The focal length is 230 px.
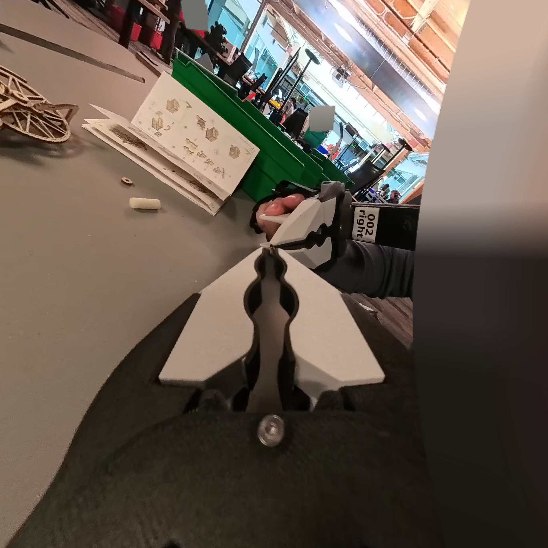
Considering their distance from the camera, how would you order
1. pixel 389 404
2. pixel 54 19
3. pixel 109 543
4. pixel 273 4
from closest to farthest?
pixel 109 543, pixel 389 404, pixel 54 19, pixel 273 4

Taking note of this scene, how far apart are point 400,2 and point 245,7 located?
303.1 cm

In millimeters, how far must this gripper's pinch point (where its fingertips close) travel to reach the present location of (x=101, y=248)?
126

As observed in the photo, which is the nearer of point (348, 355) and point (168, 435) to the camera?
point (168, 435)

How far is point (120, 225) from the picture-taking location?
7.54 inches

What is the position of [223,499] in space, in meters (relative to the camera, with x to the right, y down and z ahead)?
(-0.009, 0.040, 0.041)

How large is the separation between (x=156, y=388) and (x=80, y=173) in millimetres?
232

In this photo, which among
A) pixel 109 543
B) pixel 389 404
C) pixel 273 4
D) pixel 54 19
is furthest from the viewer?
pixel 273 4

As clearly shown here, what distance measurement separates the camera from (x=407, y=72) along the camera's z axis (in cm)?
453.8

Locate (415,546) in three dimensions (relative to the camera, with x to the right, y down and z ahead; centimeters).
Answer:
(2.3, 4.3, 3.7)

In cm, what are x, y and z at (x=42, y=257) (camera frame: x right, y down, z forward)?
(-13.9, -1.0, 13.8)

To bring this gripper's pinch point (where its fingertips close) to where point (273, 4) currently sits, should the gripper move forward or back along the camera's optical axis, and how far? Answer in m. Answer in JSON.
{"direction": "forward", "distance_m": 4.847}

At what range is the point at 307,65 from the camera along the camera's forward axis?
422.9 cm

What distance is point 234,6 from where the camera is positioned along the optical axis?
187.16 inches

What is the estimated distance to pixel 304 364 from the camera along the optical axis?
0.069 meters

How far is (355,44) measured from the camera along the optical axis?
4694 mm

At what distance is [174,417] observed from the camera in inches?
2.17

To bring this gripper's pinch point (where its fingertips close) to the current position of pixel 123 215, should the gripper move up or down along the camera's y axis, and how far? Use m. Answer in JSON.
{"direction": "up", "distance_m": 0.036}

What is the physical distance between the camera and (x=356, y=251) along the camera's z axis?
1.190 ft

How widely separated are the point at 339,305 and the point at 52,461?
0.129 meters

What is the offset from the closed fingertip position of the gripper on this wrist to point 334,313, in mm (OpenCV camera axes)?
(23, 30, -66)

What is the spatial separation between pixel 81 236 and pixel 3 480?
135 mm

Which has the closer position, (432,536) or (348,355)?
(432,536)

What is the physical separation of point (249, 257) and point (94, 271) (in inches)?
4.32

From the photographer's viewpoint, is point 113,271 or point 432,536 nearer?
point 432,536

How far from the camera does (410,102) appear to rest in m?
4.916

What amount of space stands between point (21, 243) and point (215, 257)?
0.137 meters
